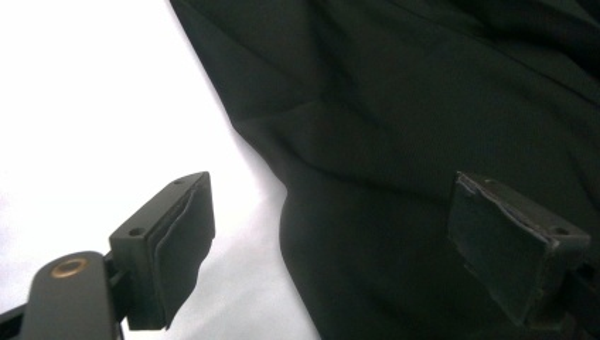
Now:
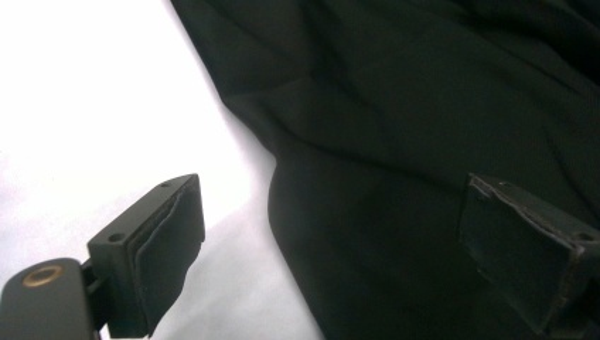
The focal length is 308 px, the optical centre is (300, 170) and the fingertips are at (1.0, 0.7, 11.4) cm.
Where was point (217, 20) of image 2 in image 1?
[225, 43]
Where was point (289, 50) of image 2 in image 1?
[298, 72]
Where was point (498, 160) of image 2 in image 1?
[516, 179]
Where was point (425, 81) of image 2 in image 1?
[436, 97]
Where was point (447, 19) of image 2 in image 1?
[460, 32]
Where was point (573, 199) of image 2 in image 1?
[597, 218]
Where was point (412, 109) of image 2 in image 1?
[424, 127]
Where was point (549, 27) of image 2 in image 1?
[567, 38]
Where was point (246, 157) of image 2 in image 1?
[258, 185]
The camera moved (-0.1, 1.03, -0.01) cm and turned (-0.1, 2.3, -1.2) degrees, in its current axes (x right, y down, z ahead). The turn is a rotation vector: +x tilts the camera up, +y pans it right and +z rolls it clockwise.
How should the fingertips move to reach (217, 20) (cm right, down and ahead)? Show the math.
In image 1: (225, 43)
Lens distortion: small
Corrected for the turn = (225, 43) rotated by (0.1, -2.3, 1.2) degrees = (214, 39)
Parallax in y = 39 − 20 = 19 px
Pixels from centre = 39 − 170 = -131 px
Depth = (focal length × move down − pixels from centre × move ahead) ÷ parallax = (308 × 1.03 − (-131) × (-0.01)) ÷ 19 = (317.24 − 1.31) ÷ 19 = 315.93 ÷ 19 = 16.6 cm
Right of the camera = (x − centre x) × depth ÷ focal length = (217 − 300) × 16.6 ÷ 308 = -4.5 cm
Down from the camera = (y − centre y) × depth ÷ focal length = (20 − 170) × 16.6 ÷ 308 = -8.1 cm
Offset = (right, down, depth) − fingertips = (-4.5, -8.1, 16.6) − (1.0, 0.7, 11.4) = (-5.5, -8.8, 5.2) cm
Between the fingers? no
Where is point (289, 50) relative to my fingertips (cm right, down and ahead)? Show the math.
In image 1: (298, 72)
Lens distortion: small
Corrected for the turn = (298, 72) rotated by (0.1, -2.3, 1.2) degrees = (288, 71)
Parallax in y = 71 − 50 = 21 px
Pixels from centre = 71 − 170 = -99 px
Depth = (focal length × move down − pixels from centre × move ahead) ÷ parallax = (308 × 1.03 − (-99) × (-0.01)) ÷ 21 = (317.24 − 0.99) ÷ 21 = 316.25 ÷ 21 = 15.1 cm
Right of the camera = (x − centre x) × depth ÷ focal length = (289 − 300) × 15.1 ÷ 308 = -0.5 cm
Down from the camera = (y − centre y) × depth ÷ focal length = (50 − 170) × 15.1 ÷ 308 = -5.9 cm
Offset = (right, down, depth) − fingertips = (-0.5, -5.9, 15.1) − (1.0, 0.7, 11.4) = (-1.5, -6.6, 3.7) cm
Between the fingers? no
